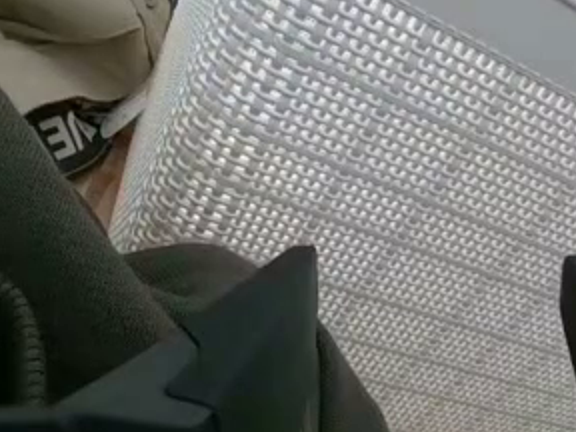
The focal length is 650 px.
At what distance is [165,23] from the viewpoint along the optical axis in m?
0.438

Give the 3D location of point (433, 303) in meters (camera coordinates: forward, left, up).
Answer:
(0.240, -0.054, -0.032)

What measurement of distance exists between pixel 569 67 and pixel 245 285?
131mm

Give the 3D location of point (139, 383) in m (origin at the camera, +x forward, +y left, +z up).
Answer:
(0.066, 0.014, -0.016)

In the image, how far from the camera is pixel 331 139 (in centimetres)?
19.1

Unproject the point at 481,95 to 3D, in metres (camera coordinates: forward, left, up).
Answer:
(0.182, -0.056, 0.035)

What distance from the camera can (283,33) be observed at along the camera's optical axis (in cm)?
17.0

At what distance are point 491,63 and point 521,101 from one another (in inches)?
0.68

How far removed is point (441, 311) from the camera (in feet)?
0.796

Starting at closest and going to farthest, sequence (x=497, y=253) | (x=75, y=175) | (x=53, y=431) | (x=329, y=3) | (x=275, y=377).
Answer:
(x=53, y=431)
(x=275, y=377)
(x=329, y=3)
(x=497, y=253)
(x=75, y=175)

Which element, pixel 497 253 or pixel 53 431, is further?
pixel 497 253

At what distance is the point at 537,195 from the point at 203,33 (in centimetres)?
11.8

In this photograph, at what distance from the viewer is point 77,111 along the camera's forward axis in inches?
14.48

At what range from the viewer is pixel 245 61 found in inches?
6.99

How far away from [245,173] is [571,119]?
0.330ft

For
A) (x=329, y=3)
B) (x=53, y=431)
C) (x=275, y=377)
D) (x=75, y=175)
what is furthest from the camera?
(x=75, y=175)

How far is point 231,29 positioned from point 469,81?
6.8 cm

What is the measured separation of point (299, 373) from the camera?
93 millimetres

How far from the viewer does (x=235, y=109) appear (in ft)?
0.611

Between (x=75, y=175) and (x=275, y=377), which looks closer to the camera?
(x=275, y=377)

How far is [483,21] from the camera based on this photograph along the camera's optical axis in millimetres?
166

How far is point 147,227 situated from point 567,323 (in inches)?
5.86

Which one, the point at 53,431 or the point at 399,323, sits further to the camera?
the point at 399,323
